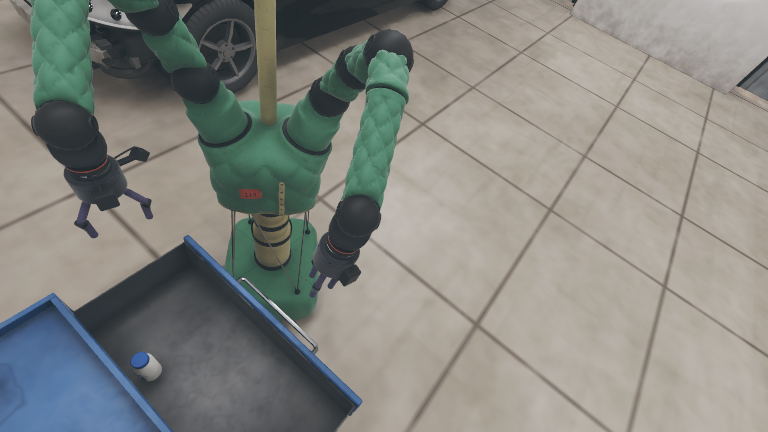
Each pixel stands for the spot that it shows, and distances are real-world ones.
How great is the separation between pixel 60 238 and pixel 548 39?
5.222 meters

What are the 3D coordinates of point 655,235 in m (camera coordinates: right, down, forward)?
(2.091, 0.150, 2.840)

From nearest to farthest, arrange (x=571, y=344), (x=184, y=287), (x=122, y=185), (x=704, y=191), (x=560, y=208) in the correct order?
(x=122, y=185)
(x=184, y=287)
(x=571, y=344)
(x=560, y=208)
(x=704, y=191)

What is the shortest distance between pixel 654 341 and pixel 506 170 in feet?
4.844

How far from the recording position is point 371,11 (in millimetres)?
3509

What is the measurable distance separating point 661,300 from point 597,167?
1247 millimetres

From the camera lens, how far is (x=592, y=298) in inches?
92.12

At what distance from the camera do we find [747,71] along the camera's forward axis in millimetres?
4593

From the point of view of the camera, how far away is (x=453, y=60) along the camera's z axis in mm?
3813

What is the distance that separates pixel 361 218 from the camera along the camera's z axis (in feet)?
2.014

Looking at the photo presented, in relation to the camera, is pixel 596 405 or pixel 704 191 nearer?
pixel 596 405

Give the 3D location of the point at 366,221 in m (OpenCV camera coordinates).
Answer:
(-0.029, 0.009, 0.617)

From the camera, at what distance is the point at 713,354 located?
228.2 cm

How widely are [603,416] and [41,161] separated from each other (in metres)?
3.342

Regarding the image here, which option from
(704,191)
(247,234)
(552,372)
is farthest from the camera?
(704,191)

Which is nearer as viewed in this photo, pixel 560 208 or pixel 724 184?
pixel 560 208

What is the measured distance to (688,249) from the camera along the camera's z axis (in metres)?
2.825

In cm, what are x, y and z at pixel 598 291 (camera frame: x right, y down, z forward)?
(138.7, 48.8, 238.5)

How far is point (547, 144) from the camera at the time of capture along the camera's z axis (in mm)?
3264

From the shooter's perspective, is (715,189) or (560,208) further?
(715,189)

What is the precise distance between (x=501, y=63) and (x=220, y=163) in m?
3.714

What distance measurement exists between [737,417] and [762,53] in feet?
15.291

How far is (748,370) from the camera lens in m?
2.266
